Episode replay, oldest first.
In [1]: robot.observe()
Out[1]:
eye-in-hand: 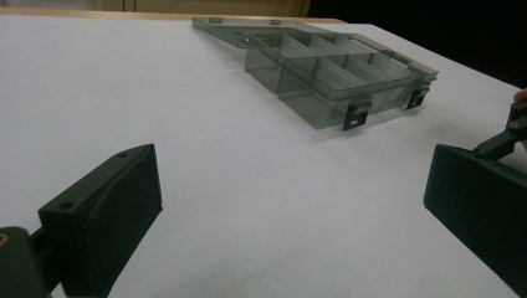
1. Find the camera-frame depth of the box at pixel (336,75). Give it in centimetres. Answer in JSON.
{"value_cm": 26.5}
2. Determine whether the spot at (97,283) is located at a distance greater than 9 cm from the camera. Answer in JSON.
{"value": false}
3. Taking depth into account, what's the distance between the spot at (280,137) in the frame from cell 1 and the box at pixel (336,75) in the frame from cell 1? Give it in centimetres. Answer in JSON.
{"value_cm": 9.4}
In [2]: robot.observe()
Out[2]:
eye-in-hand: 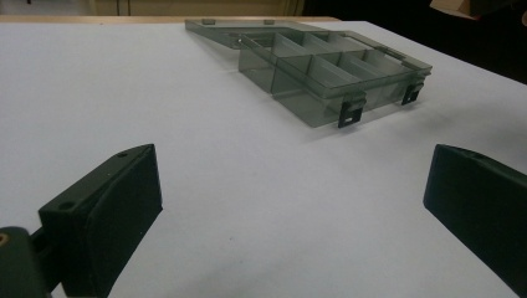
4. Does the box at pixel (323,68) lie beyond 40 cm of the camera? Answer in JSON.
{"value": false}
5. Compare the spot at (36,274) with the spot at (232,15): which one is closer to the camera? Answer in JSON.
{"value": "spot at (36,274)"}
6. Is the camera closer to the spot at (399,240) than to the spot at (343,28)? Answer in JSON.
{"value": true}
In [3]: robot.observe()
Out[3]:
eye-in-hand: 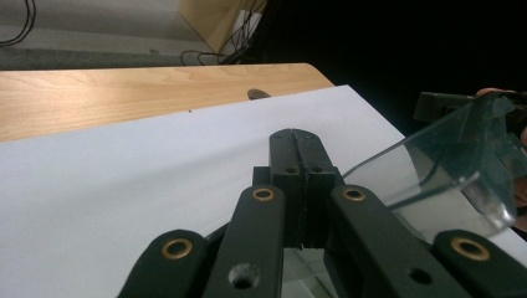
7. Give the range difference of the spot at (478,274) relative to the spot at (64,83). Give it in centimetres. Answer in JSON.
{"value_cm": -21.5}
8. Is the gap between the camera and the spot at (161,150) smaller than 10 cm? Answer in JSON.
{"value": false}
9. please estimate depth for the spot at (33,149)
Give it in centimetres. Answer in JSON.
{"value_cm": 18.8}
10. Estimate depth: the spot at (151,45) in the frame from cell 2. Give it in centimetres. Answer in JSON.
{"value_cm": 32.2}
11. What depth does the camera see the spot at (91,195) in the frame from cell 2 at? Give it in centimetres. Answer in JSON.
{"value_cm": 6.2}
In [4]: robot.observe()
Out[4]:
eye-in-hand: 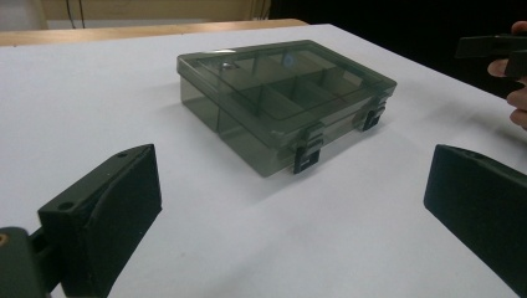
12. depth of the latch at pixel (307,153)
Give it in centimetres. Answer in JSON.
{"value_cm": 20.9}
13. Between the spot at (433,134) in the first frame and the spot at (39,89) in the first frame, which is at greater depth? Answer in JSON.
{"value": "spot at (433,134) in the first frame"}
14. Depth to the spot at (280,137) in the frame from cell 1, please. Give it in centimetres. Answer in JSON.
{"value_cm": 22.5}
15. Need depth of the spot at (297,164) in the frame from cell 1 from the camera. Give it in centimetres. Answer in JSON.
{"value_cm": 20.2}
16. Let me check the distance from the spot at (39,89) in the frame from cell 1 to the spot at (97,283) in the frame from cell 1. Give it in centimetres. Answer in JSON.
{"value_cm": 21.1}
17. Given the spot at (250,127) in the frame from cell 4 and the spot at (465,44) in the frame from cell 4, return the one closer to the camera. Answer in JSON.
{"value": "spot at (250,127) in the frame from cell 4"}
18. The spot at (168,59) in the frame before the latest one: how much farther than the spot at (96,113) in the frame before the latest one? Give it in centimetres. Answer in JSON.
{"value_cm": 133.1}
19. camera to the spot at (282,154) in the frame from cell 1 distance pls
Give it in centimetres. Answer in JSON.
{"value_cm": 20.8}
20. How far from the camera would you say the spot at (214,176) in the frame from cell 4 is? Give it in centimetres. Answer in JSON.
{"value_cm": 20.3}
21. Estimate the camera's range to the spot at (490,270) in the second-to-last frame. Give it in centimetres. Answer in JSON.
{"value_cm": 5.1}
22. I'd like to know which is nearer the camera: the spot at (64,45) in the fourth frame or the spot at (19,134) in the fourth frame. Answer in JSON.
{"value": "spot at (19,134) in the fourth frame"}
